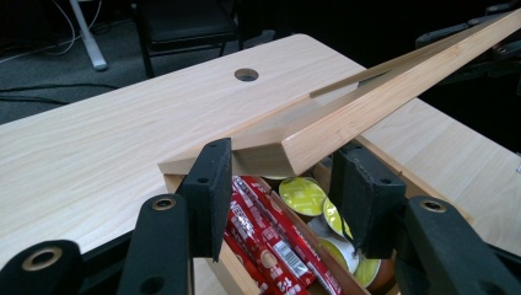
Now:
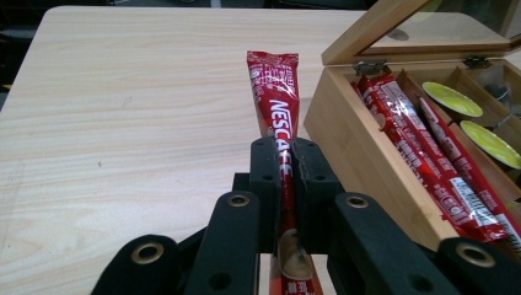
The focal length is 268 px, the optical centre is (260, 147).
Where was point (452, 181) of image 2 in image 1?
[274, 248]
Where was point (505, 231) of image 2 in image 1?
[314, 274]
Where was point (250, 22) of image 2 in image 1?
[106, 111]
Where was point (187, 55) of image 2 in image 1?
[45, 177]
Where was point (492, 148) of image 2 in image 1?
[302, 204]
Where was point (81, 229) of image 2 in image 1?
out of view
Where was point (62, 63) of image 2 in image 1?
out of view
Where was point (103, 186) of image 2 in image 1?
out of view
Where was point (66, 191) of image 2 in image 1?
out of view
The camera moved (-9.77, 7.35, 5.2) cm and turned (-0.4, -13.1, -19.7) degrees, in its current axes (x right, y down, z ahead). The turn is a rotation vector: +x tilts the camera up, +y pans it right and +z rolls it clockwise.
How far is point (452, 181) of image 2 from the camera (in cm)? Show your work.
Match in image 1: (274, 248)
Lens distortion: small
Without the rotation = (274, 248) rotated by (0.4, 13.1, 19.7) degrees = (300, 258)
Disparity in x = 300 - 452 = -152 px
Pixels from centre = 300 - 260 = 40 px
Depth = (focal length * move right - pixels from centre * move ahead) / disparity = (268 * (-9.77) - 40 * 5.2) / (-152) = (-2618.36 - 208) / (-152) = -2826.36 / (-152) = 18.6 cm
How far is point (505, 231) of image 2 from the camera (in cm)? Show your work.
Match in image 1: (314, 274)
Lens distortion: small
Without the rotation = (314, 274) rotated by (0.4, 13.1, 19.7) degrees = (330, 301)
Disparity in x = 330 - 505 = -175 px
Pixels from centre = 330 - 260 = 70 px
Depth = (focal length * move right - pixels from centre * move ahead) / disparity = (268 * (-9.77) - 70 * 5.2) / (-175) = (-2618.36 - 364) / (-175) = -2982.36 / (-175) = 17.0 cm
